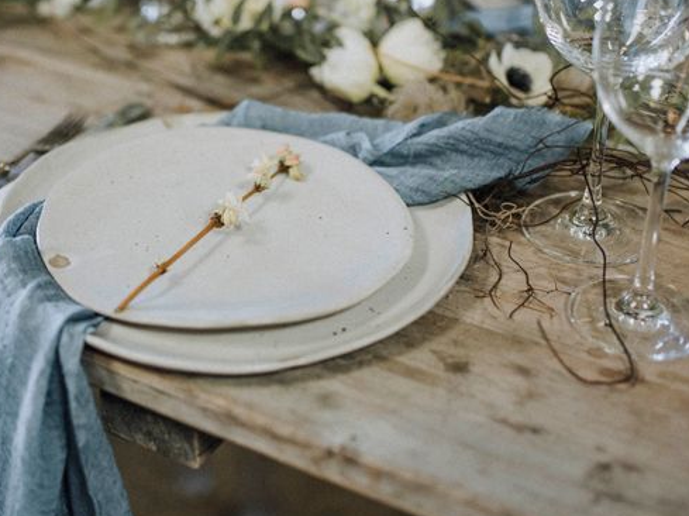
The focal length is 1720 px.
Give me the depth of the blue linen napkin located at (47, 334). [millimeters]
Depth: 872 millimeters.

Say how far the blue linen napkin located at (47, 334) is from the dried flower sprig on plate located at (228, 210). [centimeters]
They're about 13 centimeters apart.

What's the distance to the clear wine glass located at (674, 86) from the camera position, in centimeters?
Roughly 91 centimeters.

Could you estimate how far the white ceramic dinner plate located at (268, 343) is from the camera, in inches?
35 inches.

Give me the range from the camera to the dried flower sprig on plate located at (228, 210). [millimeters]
I'd say 958 millimeters.

